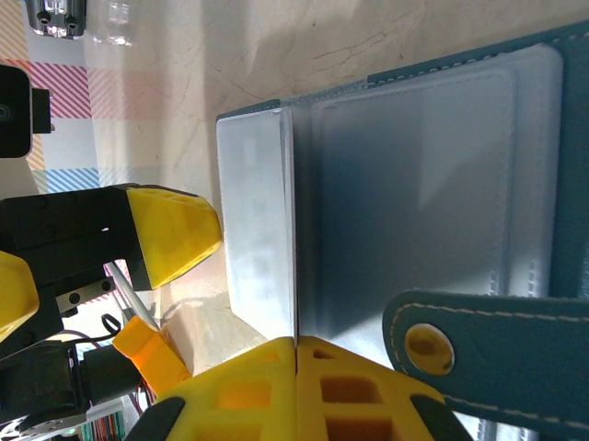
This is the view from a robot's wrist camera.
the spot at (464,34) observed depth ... 8.0 centimeters
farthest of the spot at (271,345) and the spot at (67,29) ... the spot at (67,29)
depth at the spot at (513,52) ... 6.6 centimeters
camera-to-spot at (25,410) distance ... 34.4 centimeters
